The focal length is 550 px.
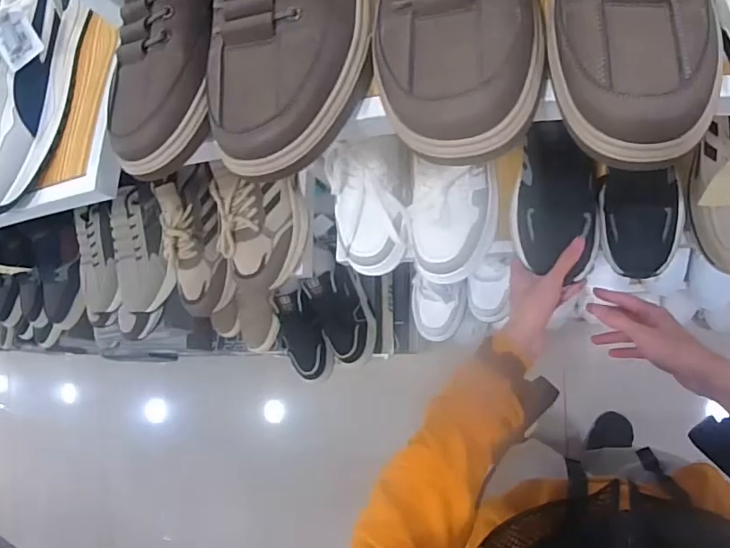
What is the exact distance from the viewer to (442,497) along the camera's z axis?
1.399 ft

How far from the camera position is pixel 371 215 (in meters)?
0.669

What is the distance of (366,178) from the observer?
65.6 centimetres

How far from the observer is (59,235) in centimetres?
87.5

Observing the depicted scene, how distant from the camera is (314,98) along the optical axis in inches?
12.07

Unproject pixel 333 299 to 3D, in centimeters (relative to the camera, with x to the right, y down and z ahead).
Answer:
(-6.4, 5.0, 109.8)

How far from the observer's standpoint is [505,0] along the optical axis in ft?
0.842

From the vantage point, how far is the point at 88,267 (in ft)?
2.826

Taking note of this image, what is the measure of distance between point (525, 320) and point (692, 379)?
6.90 inches

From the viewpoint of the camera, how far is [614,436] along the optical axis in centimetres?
123.7

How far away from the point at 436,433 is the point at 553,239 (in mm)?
255

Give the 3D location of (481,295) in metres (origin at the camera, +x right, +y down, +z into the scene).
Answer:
(0.216, 0.041, 1.014)

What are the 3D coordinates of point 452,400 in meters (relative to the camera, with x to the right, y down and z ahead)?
(0.076, 0.114, 0.483)

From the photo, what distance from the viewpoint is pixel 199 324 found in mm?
1223
